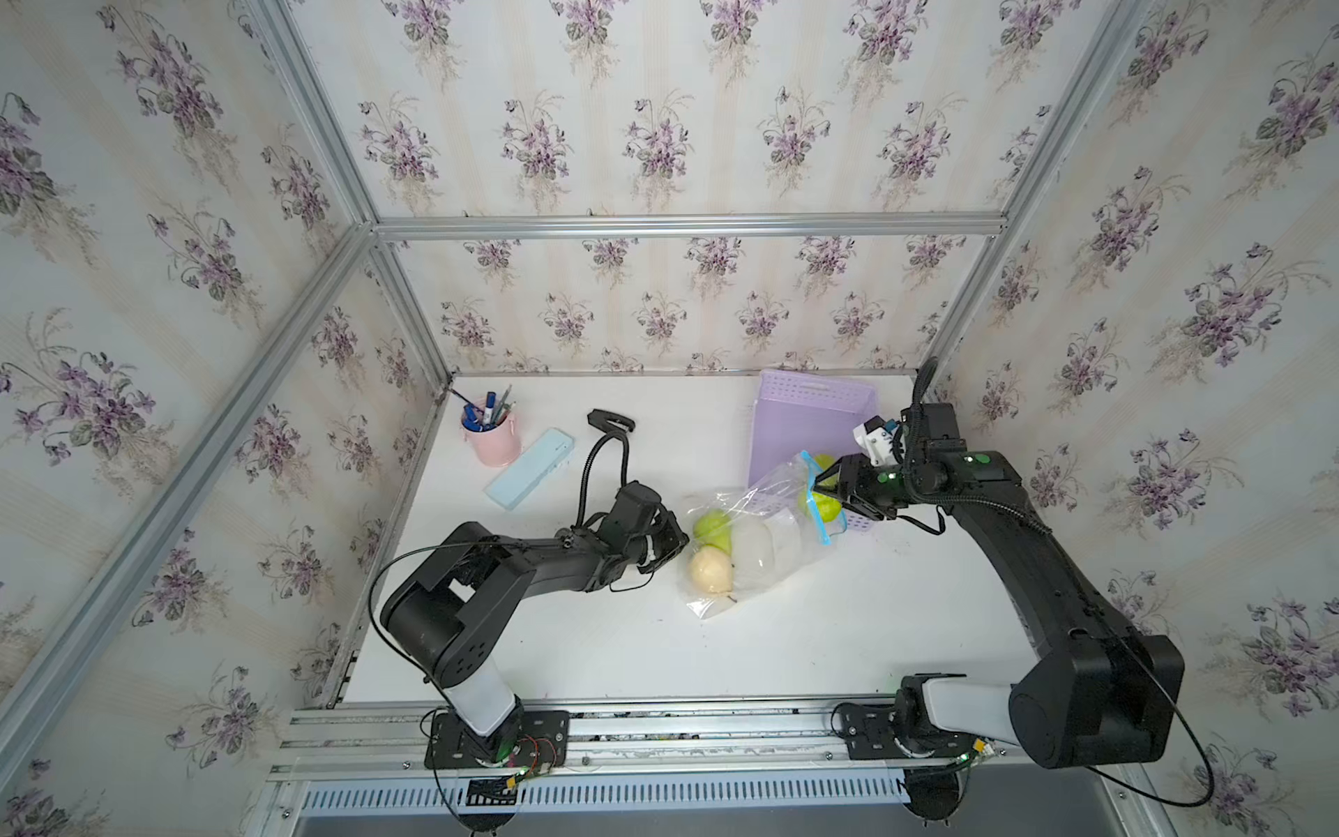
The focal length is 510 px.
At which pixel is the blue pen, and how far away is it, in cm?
(491, 397), 101.7 cm
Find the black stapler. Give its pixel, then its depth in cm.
(600, 420), 111.7 cm
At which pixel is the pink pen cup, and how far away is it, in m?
(501, 445), 1.028 m
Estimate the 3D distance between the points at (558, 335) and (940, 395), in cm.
93.3
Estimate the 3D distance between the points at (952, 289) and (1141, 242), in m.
0.388
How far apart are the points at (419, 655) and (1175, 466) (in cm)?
94.8
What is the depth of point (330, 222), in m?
0.865
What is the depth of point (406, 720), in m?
0.774
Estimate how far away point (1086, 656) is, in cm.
40.0
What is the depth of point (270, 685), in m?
0.737
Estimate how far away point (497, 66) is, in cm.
79.1
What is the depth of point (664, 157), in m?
0.900
